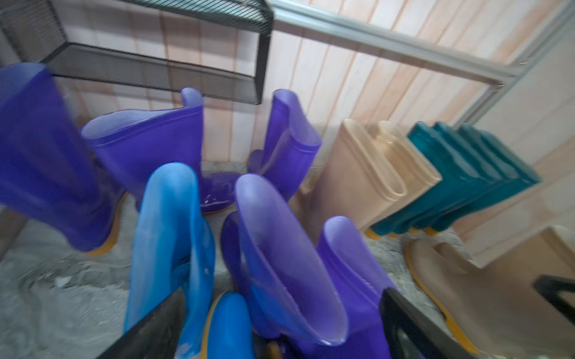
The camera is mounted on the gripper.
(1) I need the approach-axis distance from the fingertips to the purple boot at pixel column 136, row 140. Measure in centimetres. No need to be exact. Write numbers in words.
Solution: Nineteen centimetres.
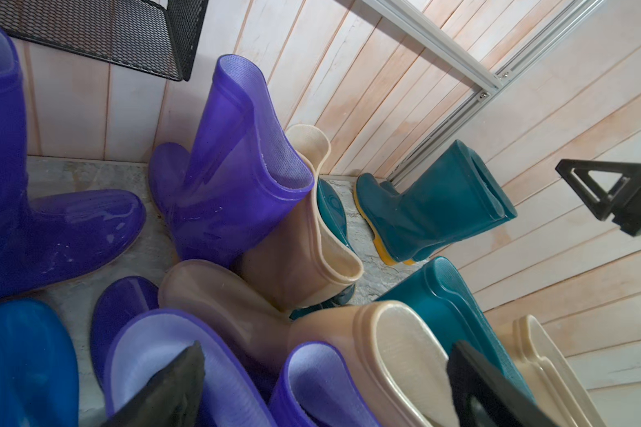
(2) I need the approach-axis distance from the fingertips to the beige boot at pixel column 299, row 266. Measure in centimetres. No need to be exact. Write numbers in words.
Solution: Fourteen centimetres.
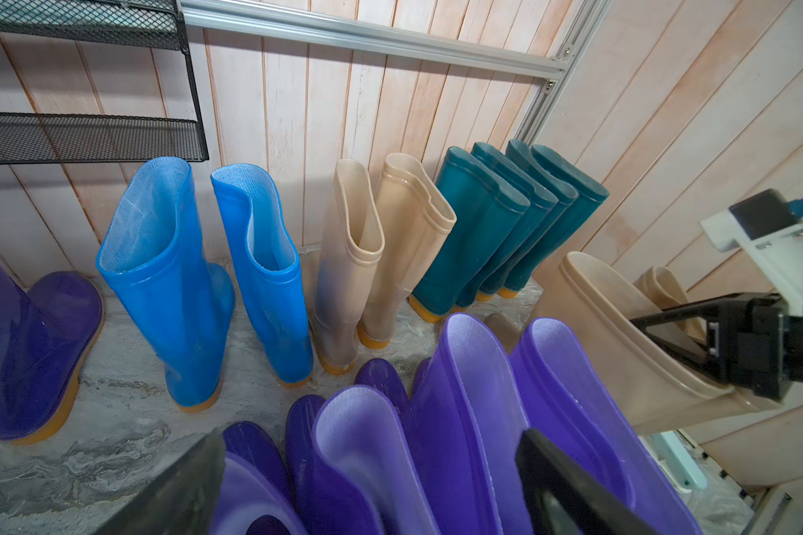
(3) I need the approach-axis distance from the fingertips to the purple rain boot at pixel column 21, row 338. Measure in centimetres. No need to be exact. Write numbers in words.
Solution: Twenty centimetres.
